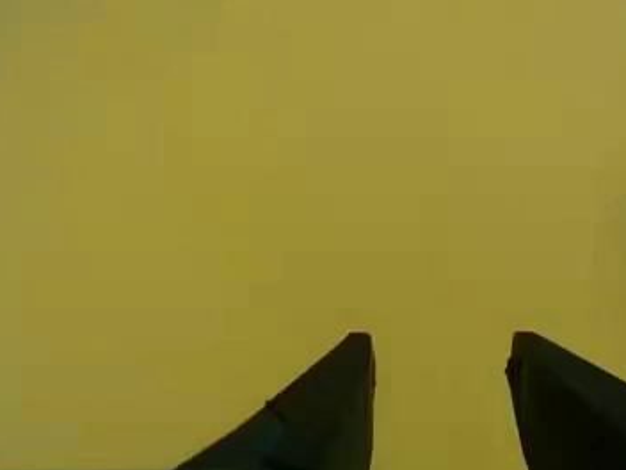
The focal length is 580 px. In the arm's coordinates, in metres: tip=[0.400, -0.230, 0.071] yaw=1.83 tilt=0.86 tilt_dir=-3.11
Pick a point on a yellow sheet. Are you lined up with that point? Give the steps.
Yellow sheet: pixel (203, 152)
Spot straight below the gripper: (380, 426)
Offset right in the picture ≈ -0.058 m
Offset up in the picture ≈ 0.078 m
Picture right, in the arm's axes = (cos(yaw), sin(yaw)) = (cos(1.83), sin(1.83)) = (-0.256, 0.967)
Picture up, in the arm's axes = (-sin(yaw), cos(yaw)) = (-0.967, -0.256)
Move = offset right × picture right + offset up × picture up = -0.058 × (-0.256, 0.967) + 0.078 × (-0.967, -0.256) = (-0.061, -0.076) m
New position = tip + move = (0.400, -0.230) + (-0.061, -0.076) = (0.339, -0.306) m
Distance to move = √((-0.061)² + (-0.076)²) = 0.097 m
Lined up (within 0.02 m)? 0.097 ≥ 0.02, so no
